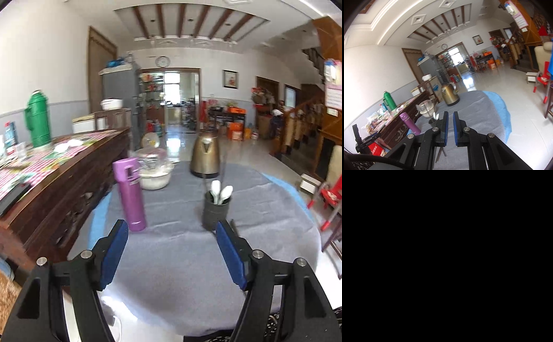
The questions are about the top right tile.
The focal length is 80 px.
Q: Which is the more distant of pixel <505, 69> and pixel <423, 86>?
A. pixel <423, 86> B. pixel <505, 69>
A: B. pixel <505, 69>
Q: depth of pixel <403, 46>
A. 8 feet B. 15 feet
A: A. 8 feet
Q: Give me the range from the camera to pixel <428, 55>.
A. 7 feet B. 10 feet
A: B. 10 feet
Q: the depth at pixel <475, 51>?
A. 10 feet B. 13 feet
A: B. 13 feet
